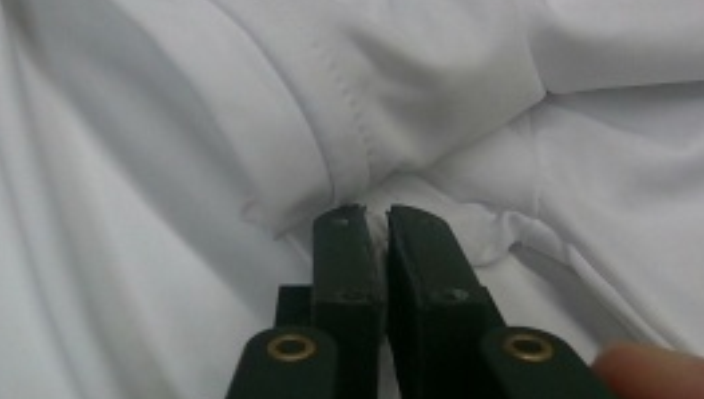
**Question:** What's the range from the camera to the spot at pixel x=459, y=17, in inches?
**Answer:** I'd estimate 4.9 inches.

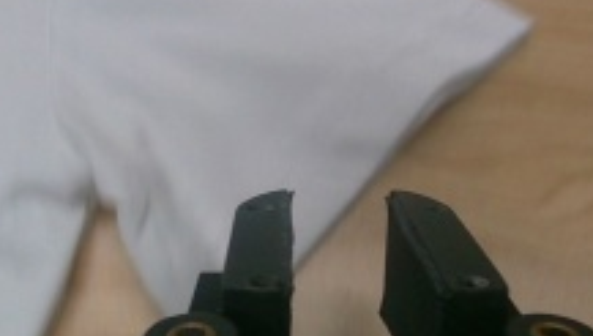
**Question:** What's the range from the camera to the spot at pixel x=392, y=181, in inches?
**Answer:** I'd estimate 5.7 inches.

